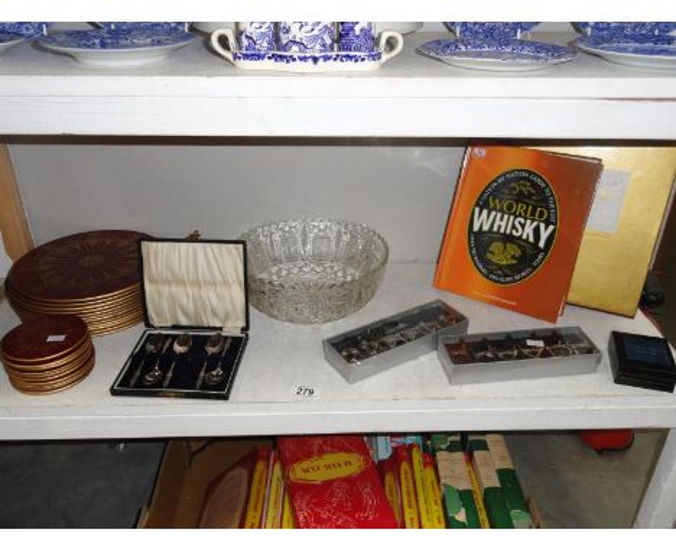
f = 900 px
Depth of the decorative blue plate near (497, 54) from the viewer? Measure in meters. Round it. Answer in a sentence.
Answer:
The photo places the decorative blue plate near (497, 54) at a depth of 1.2 m.
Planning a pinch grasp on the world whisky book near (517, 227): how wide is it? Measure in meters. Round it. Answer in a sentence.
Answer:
The real-world width of the world whisky book near (517, 227) is close to 0.2 m.
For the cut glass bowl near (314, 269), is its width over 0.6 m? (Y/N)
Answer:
N
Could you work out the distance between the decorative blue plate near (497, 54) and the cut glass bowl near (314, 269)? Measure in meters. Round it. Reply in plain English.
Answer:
Straight-line distance, the decorative blue plate near (497, 54) to the cut glass bowl near (314, 269): 0.6 m.
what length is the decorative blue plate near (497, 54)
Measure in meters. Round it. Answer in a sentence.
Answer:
The maximum extent of the decorative blue plate near (497, 54) is roughly 0.2 m.
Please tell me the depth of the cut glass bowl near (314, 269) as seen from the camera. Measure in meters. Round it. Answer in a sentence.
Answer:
Looking through the camera, the cut glass bowl near (314, 269) is about 1.6 m away.
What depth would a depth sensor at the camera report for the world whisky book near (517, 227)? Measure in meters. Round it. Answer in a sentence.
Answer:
The depth at the world whisky book near (517, 227) is 1.4 m.
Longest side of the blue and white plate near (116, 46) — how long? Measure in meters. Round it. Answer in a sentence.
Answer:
At its longest, the blue and white plate near (116, 46) measures roughly 0.2 m.
